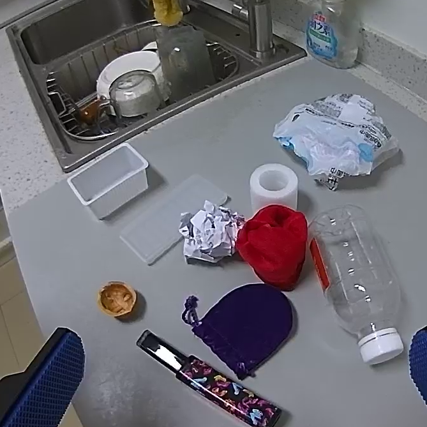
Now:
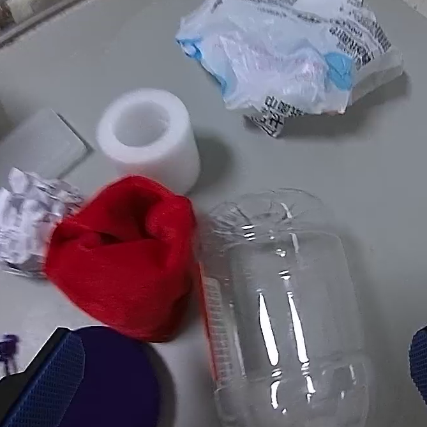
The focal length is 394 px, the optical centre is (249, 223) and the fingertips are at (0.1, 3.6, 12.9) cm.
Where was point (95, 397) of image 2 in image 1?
[254, 319]
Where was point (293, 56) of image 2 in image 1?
[342, 146]
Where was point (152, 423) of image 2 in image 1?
[287, 330]
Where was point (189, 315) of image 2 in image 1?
[301, 276]
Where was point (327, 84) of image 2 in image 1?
[360, 160]
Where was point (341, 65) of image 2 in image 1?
[367, 149]
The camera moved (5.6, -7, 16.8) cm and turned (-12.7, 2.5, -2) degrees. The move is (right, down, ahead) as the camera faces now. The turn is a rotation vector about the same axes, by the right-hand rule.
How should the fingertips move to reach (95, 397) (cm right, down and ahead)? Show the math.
In image 1: (254, 319)
Lens distortion: too large to triangulate
Estimated depth ≈ 15.2 cm
Right of the camera ≈ -6.8 cm
Down from the camera ≈ 7.7 cm
From the fingertips = (right, down, depth) - fingertips = (-6.8, 7.7, 15.2) - (0.1, 3.6, 12.9) = (-6.9, 4.1, 2.3) cm
Is that point where the fingertips would close? no
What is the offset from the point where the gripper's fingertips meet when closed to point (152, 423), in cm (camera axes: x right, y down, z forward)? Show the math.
In image 1: (287, 330)
Lens distortion: too large to triangulate
Estimated depth ≈ 14.9 cm
Right of the camera ≈ -4.2 cm
Down from the camera ≈ 8.5 cm
From the fingertips = (right, down, depth) - fingertips = (-4.2, 8.5, 14.9) - (0.1, 3.6, 12.9) = (-4.3, 4.9, 2.0) cm
Is that point where the fingertips would close? no
